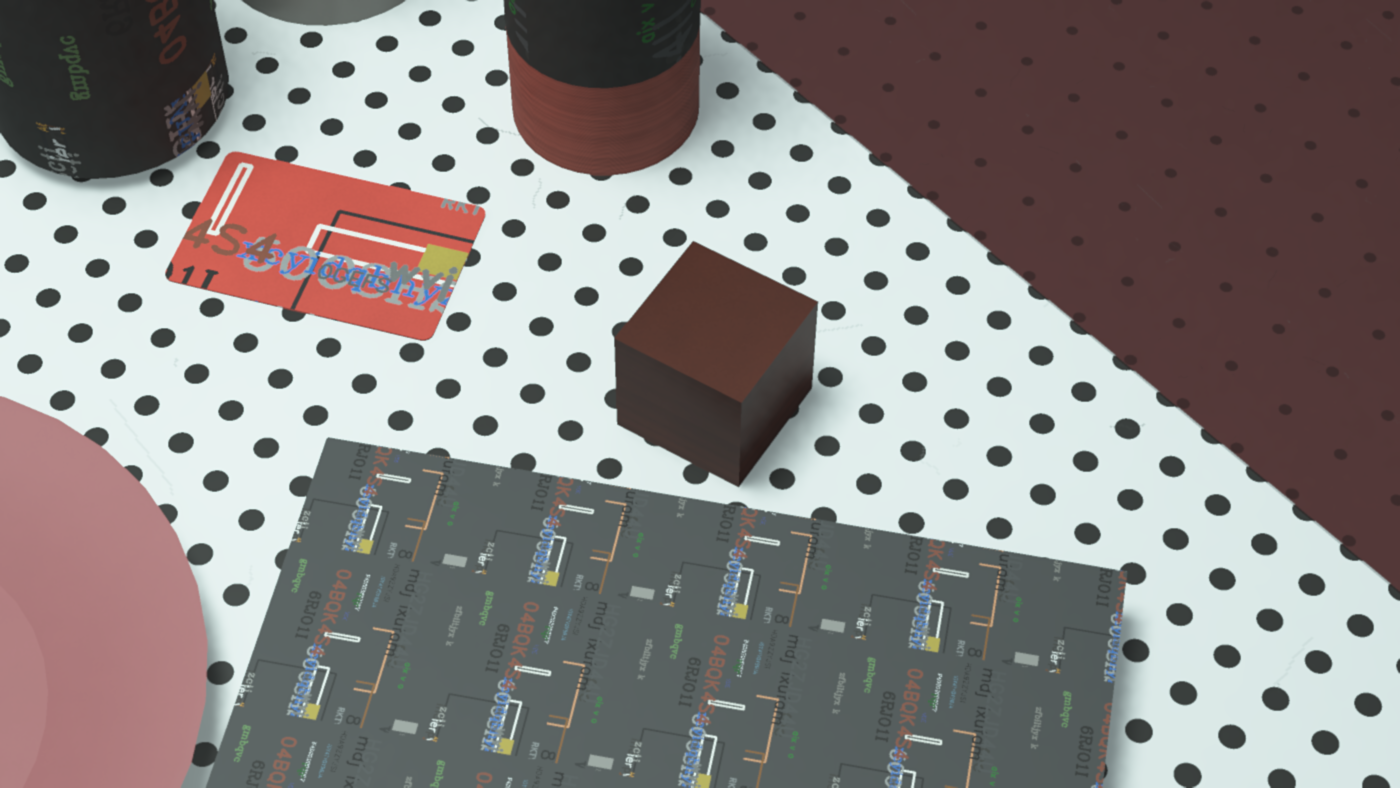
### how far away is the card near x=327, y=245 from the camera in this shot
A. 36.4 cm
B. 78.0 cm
B

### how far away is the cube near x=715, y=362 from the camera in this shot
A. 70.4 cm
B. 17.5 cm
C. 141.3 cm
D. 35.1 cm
A

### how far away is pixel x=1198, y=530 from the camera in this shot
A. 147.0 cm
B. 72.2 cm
B

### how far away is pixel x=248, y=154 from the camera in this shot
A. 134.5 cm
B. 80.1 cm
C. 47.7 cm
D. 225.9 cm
B

